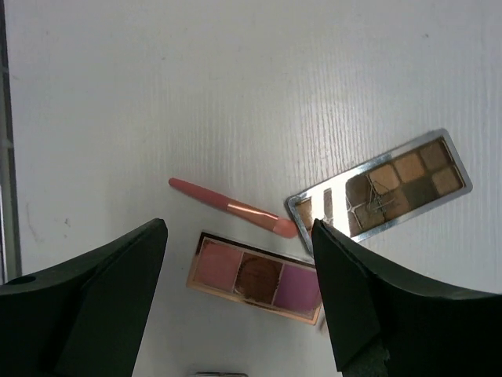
Splitting the photo into two halves along a vertical line through the gripper, is the multicolour palette seen at [380, 184] found in the left or right part? Answer: right
If the pink palette seen at [256, 276] and the multicolour palette seen at [380, 184] were packed into a tray keeping their left-to-right order from the photo, which end would the multicolour palette seen at [380, 184] go in, left or right? Answer: right
